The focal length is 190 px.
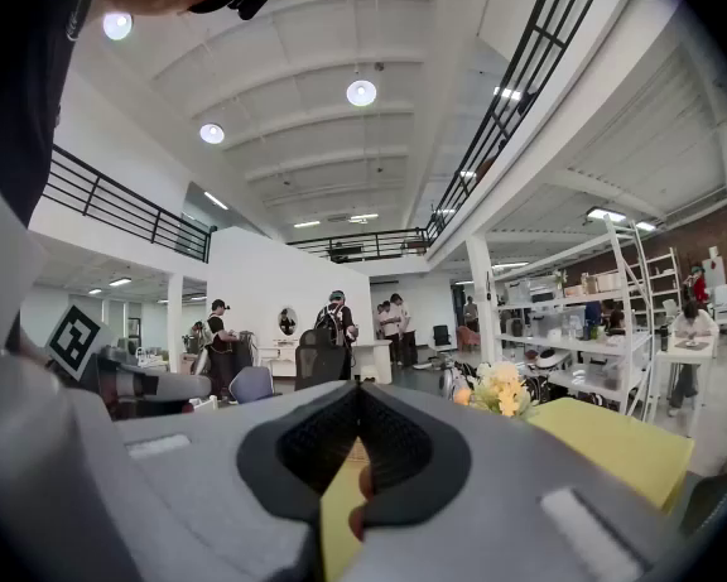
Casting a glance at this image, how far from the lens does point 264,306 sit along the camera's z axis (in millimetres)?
3614

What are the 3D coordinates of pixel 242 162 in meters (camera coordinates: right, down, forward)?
(-3.842, -4.164, 4.800)

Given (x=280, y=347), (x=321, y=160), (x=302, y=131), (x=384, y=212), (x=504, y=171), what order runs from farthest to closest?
(x=384, y=212), (x=321, y=160), (x=302, y=131), (x=280, y=347), (x=504, y=171)

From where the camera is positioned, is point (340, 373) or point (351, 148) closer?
point (340, 373)

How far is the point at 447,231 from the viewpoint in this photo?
3642 millimetres

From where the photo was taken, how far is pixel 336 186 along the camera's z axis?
6.452 m

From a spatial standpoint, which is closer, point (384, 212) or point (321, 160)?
point (321, 160)

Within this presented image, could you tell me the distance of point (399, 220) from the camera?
346.11 inches

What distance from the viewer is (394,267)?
5406 millimetres

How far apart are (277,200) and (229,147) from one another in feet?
8.858

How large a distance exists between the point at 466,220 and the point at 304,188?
227.29 inches

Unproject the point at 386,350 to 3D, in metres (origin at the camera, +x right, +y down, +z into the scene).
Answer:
(0.417, 1.052, 3.289)

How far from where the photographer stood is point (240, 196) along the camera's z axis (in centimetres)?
539.8

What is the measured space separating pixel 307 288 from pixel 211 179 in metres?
4.494

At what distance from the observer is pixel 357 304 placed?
3.631 meters

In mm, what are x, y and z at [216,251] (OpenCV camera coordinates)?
(-3611, -970, 3928)

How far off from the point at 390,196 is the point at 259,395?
7.832 meters

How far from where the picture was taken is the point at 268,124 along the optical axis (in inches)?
150.39

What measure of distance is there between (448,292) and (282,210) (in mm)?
7284

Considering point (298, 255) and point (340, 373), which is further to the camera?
point (298, 255)

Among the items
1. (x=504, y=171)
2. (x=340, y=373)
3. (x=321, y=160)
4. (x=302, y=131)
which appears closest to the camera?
(x=340, y=373)

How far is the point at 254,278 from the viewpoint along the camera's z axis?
371.6cm

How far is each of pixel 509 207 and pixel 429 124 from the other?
334.0 centimetres
